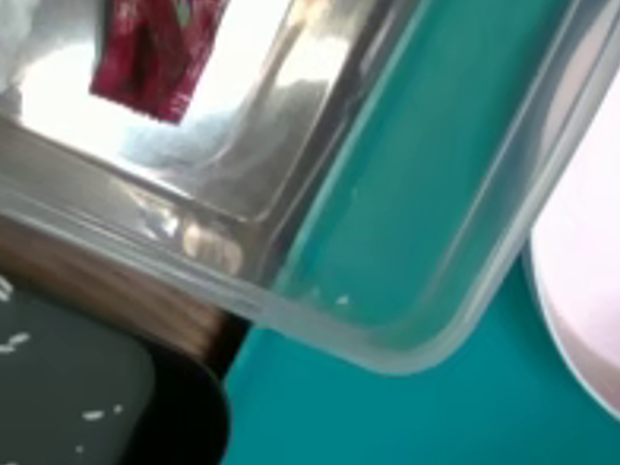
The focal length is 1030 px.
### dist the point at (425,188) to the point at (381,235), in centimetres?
2.1 cm

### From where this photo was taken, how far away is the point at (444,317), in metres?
0.236 m

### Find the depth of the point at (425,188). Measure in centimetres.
29.9 cm

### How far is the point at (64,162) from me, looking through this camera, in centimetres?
29.4 cm

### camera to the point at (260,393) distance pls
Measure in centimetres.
33.6 cm

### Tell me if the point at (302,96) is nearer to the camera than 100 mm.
no

